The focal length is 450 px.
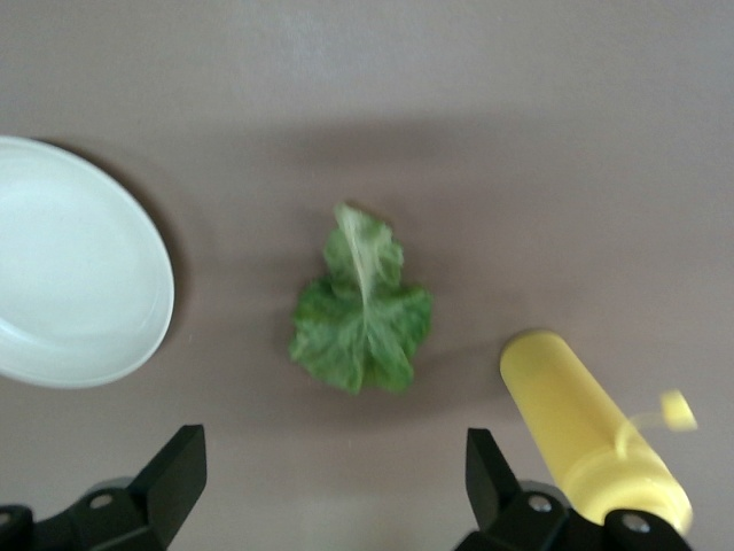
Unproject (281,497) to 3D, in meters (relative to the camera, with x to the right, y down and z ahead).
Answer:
(-0.092, 0.229, 0.459)

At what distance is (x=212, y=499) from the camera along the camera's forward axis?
45.7 centimetres

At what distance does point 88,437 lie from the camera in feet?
1.379

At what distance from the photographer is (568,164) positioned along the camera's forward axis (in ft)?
1.098

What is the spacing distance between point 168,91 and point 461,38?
20.5cm

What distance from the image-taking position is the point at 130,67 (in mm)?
298

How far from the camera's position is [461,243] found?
35.7cm

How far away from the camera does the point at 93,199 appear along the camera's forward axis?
1.065ft

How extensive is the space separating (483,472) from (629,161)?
11.94 inches

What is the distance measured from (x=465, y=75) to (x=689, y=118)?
172mm

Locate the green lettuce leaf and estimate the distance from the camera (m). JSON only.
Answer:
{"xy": [361, 307], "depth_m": 0.357}

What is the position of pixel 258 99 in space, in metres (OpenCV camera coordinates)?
(-0.078, -0.125, 0.309)

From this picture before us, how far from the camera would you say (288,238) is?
0.351m

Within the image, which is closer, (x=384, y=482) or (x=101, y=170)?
(x=101, y=170)

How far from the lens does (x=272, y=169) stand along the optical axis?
1.078ft

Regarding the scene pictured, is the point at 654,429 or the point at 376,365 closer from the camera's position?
the point at 376,365

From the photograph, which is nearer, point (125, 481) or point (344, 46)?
point (344, 46)

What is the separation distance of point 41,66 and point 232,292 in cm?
20.1
